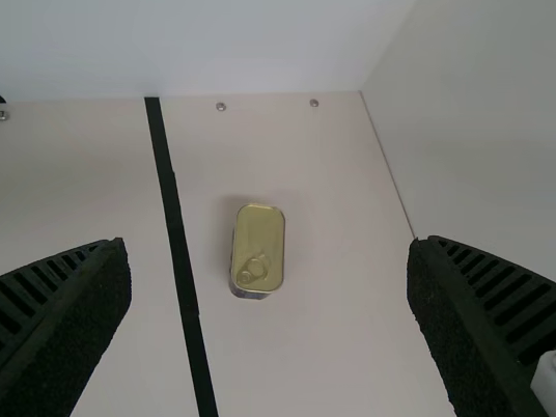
Work out how much farther the spot at pixel (189, 47) lies from the camera than the spot at pixel (137, 1) does. No need to be exact.
7 cm
Identify the one closer to the camera: the spot at pixel (387, 174) or the spot at pixel (265, 290).
the spot at pixel (265, 290)
How far away does the spot at pixel (433, 183) sit from the point where this was shot? No need to be exact.
52 cm
how far away is the spot at pixel (265, 290) from the spot at pixel (433, 183)
No need to be exact.
26 cm
